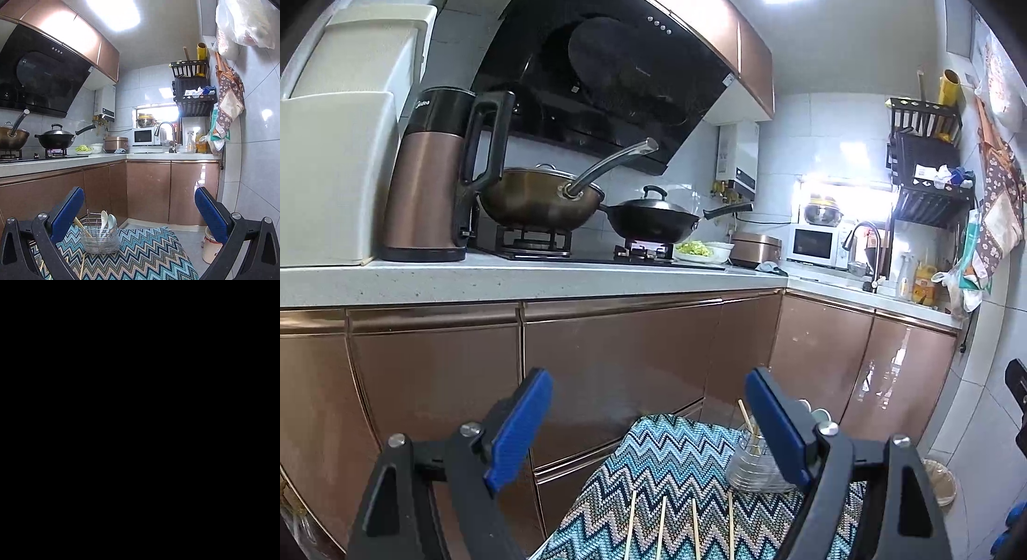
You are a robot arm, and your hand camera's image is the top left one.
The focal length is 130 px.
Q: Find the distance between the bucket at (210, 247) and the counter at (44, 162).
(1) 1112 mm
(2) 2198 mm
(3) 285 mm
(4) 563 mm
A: (1)
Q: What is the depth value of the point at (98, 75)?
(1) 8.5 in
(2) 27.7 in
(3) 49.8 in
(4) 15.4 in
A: (3)
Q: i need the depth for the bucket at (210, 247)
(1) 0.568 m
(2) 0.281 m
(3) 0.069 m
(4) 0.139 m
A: (1)
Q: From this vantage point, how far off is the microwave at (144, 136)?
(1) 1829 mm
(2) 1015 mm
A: (1)
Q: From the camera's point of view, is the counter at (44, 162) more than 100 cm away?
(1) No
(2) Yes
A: (1)
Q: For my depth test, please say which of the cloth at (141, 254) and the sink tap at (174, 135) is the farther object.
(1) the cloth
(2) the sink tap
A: (2)
